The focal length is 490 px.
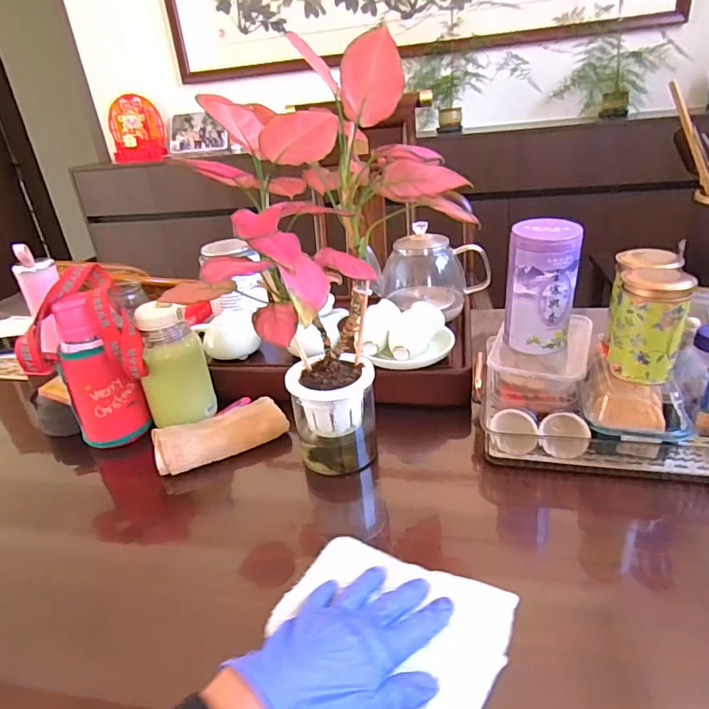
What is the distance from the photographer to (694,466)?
534 millimetres

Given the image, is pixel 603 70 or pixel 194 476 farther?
pixel 603 70

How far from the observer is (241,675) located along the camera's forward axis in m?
0.308

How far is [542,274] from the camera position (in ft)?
1.908

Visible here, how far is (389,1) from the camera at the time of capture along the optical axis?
6.768 ft

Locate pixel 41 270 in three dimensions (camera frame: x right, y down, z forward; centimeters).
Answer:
(-51.6, -13.8, 81.6)

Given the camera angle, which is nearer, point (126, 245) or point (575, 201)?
point (575, 201)

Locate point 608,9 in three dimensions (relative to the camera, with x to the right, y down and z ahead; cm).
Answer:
(95.3, -129.7, 185.8)

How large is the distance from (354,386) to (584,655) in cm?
188.0

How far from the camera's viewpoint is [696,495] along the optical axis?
556 mm

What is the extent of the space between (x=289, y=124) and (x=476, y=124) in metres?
1.808

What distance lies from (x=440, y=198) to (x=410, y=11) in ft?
6.496

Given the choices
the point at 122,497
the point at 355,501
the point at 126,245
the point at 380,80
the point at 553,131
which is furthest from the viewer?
the point at 126,245

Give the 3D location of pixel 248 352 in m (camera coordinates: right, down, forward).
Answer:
(-0.172, -0.003, 0.798)

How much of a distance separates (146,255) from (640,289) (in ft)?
7.547

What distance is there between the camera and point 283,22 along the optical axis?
2.184 m

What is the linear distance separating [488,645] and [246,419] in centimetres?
40.5

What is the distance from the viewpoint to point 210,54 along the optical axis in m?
2.240

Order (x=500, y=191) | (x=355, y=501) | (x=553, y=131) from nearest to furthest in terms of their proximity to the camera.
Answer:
(x=355, y=501), (x=553, y=131), (x=500, y=191)

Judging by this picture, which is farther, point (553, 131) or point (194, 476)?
point (553, 131)

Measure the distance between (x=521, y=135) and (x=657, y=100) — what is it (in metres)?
0.462

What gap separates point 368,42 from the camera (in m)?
0.471

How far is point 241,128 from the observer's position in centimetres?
47.7
